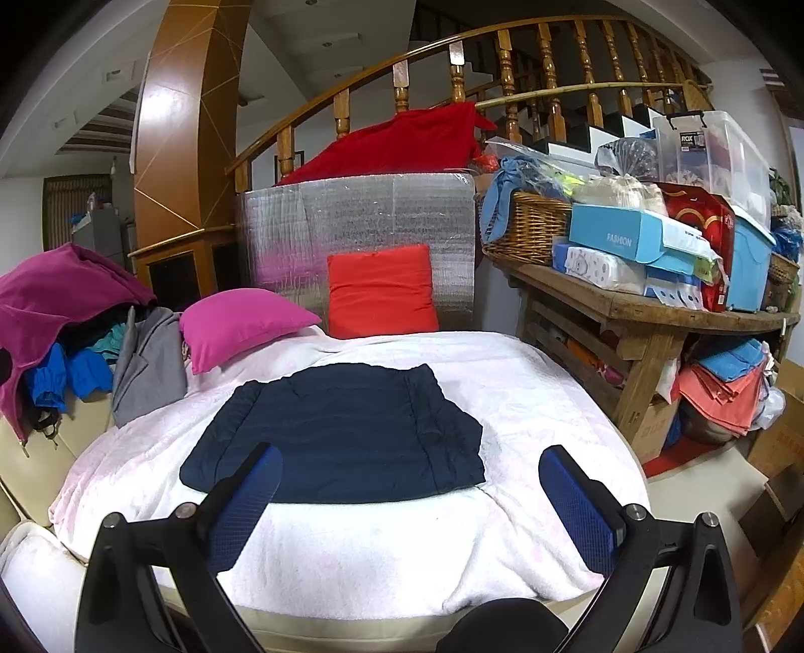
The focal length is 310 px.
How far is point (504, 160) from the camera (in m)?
0.755
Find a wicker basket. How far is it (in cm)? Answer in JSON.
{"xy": [537, 218], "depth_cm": 77.2}
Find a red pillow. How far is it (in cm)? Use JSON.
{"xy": [381, 293], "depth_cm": 111.5}
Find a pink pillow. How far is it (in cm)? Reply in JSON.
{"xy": [235, 320], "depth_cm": 74.5}
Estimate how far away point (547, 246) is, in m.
0.792
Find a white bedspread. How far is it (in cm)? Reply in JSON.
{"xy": [445, 554], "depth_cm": 34.3}
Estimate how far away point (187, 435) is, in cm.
54.2
